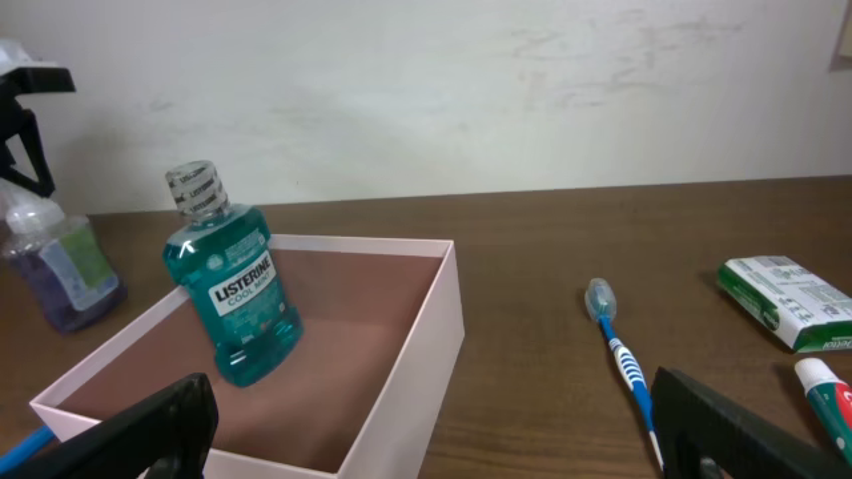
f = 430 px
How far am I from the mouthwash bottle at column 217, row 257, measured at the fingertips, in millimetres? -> 248
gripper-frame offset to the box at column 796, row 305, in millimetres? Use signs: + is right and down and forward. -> [266, 99, 188]
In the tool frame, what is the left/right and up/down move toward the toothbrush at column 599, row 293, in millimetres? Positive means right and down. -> [146, 120]
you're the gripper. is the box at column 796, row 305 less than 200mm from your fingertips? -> No
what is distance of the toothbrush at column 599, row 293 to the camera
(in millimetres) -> 358
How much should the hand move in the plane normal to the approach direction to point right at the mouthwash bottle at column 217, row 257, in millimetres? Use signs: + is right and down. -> [-143, 65]
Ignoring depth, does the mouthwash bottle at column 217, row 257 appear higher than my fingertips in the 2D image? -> Yes
